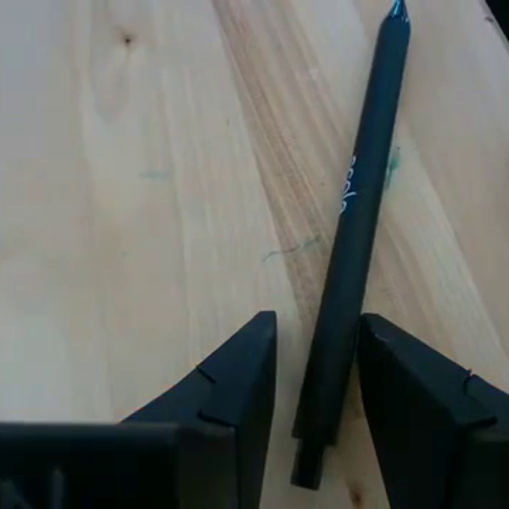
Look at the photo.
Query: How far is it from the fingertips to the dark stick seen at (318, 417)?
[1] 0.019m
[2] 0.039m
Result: 1
